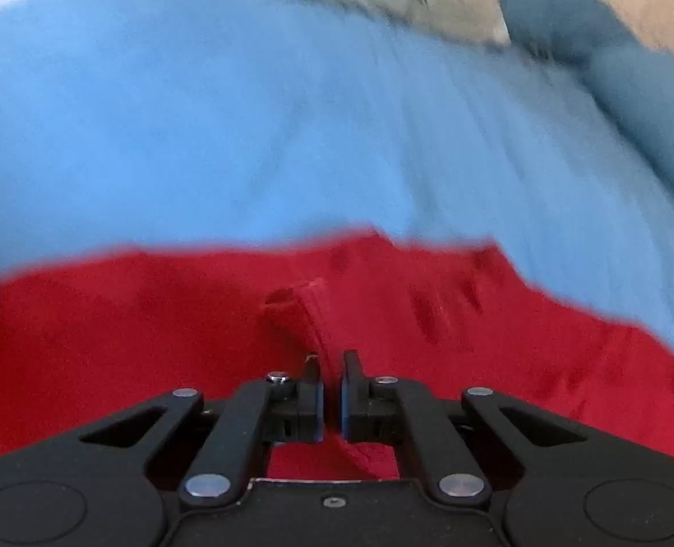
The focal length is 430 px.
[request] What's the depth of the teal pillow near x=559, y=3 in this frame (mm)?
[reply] Approximately 896 mm
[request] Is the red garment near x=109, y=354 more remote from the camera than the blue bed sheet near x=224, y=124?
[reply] No
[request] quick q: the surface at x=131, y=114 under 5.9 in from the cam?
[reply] No
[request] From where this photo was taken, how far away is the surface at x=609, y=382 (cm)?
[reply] Approximately 22.0 cm
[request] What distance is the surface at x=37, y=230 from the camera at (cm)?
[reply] Approximately 20.0 cm
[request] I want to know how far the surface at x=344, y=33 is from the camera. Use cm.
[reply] Approximately 60.7 cm
